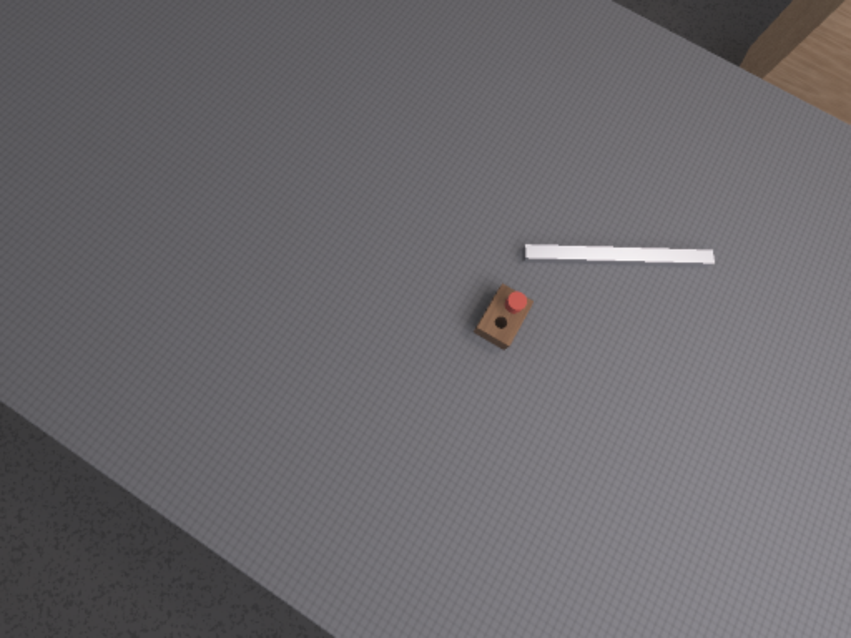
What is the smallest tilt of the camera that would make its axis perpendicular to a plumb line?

roughly 76 deg

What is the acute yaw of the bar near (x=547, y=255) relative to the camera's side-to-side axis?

roughly 1 deg

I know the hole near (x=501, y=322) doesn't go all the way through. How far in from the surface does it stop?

roughly 2.6 cm

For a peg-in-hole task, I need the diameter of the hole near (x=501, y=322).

roughly 1.5 cm

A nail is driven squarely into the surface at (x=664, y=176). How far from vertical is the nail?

roughly 0 deg

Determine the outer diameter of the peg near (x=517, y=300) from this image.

roughly 2.2 cm

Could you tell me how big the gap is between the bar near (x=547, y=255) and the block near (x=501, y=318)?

roughly 5.1 cm

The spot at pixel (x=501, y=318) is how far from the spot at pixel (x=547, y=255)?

roughly 10.6 cm

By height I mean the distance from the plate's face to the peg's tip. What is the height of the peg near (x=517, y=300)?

roughly 1.8 cm

